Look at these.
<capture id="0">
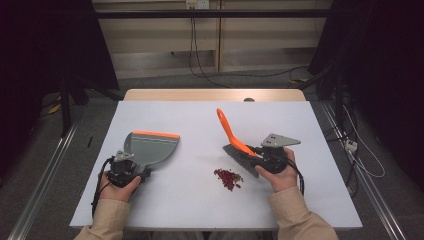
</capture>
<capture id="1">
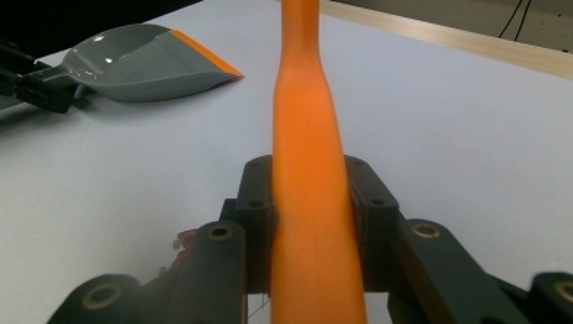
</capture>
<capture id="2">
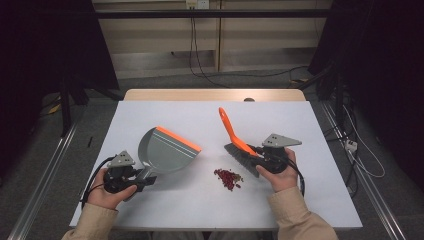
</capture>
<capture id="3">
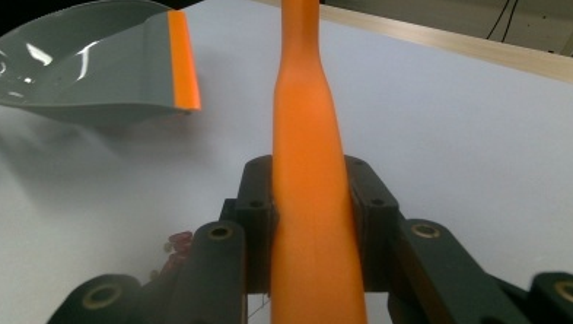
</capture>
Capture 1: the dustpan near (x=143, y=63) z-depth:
375 millimeters
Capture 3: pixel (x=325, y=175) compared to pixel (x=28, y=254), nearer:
pixel (x=325, y=175)
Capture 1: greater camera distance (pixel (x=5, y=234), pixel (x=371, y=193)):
pixel (x=5, y=234)
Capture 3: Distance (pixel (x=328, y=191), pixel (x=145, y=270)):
142 millimeters
